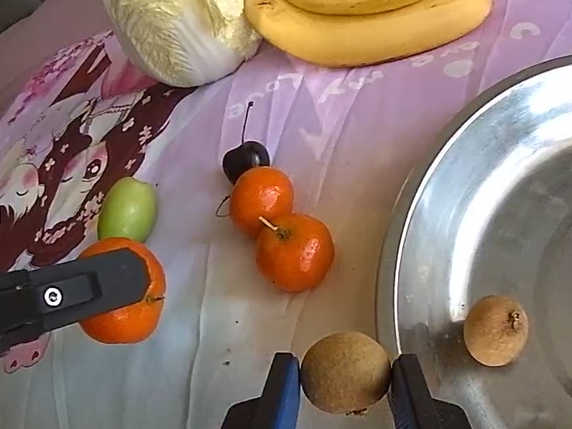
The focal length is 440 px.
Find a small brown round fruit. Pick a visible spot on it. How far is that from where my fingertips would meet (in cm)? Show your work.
Where the fingertips would meet: at (344, 371), depth ~ 12.9 cm
Small brown round fruit: at (497, 321), depth ~ 15.3 cm
Ahead = object depth - fingertip depth = 15.3 - 12.9 = 2.4 cm
Right of the fingertips ~ 5.6 cm
Down from the fingertips ~ -1.0 cm
Distance = sqrt(ahead**2 + right**2 + down**2) = sqrt(2.4**2 + 5.6**2 + (-1.0)**2) = 6.2 cm
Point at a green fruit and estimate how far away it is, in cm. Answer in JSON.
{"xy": [130, 201], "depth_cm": 25.5}
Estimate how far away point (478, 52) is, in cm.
24.2
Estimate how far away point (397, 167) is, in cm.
22.4
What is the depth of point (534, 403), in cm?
15.3
